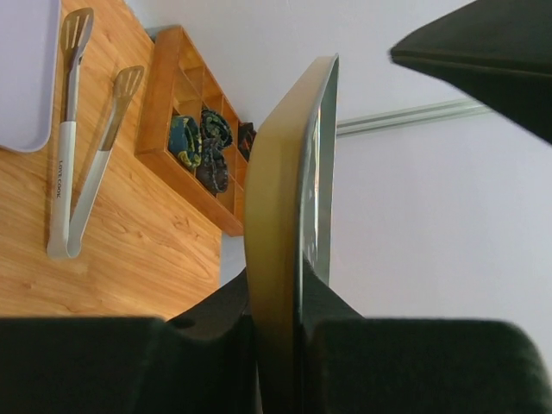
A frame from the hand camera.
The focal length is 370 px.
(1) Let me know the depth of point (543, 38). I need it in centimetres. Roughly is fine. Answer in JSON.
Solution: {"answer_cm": 6}
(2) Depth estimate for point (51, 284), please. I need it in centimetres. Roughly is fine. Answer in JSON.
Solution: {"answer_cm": 38}
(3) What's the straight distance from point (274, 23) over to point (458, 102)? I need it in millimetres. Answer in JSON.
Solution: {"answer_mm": 459}
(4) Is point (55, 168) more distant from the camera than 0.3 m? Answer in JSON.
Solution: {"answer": true}
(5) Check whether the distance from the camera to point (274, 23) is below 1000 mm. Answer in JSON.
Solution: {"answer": true}
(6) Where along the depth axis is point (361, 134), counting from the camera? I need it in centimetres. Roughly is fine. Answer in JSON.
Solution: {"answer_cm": 88}
